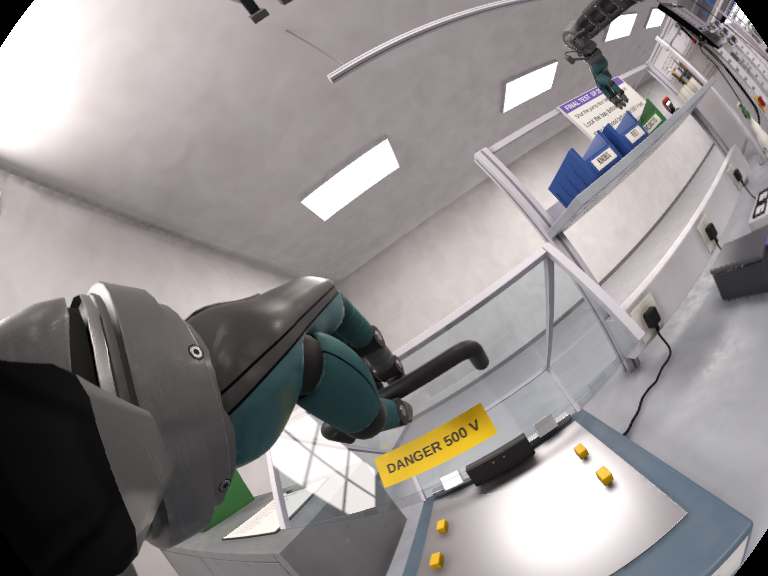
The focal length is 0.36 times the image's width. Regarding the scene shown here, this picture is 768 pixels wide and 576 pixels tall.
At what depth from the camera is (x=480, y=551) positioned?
20.9 centimetres

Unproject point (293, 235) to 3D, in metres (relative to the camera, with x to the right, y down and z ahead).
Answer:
(-1.198, -0.695, 3.438)

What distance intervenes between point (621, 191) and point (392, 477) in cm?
716.5

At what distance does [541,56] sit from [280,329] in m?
4.58

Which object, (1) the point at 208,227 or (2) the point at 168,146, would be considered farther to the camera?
(1) the point at 208,227

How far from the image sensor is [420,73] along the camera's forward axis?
212.1cm

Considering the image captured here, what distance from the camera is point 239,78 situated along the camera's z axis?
1.35 metres

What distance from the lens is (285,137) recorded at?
2079mm

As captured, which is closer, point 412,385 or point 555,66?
point 412,385

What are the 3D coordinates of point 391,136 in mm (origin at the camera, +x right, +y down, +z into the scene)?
(86, -1735, 2801)

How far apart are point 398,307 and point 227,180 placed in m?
3.88

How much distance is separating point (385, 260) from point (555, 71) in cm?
476.5

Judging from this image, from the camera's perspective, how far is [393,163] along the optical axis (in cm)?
317.2

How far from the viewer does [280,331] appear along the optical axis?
0.07m

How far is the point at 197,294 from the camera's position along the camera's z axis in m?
2.09

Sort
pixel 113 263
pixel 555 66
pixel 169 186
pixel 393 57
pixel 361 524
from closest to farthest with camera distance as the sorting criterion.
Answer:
pixel 361 524, pixel 113 263, pixel 169 186, pixel 393 57, pixel 555 66

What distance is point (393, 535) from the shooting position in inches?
21.22

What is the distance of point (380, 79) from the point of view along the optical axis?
6.582 ft

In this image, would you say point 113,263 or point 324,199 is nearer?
point 113,263

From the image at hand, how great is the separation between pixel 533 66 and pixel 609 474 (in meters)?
4.50

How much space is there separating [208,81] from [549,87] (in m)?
4.69

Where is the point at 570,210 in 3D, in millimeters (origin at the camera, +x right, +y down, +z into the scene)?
(340, -141, 404)

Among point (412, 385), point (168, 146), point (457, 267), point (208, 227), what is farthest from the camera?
point (457, 267)
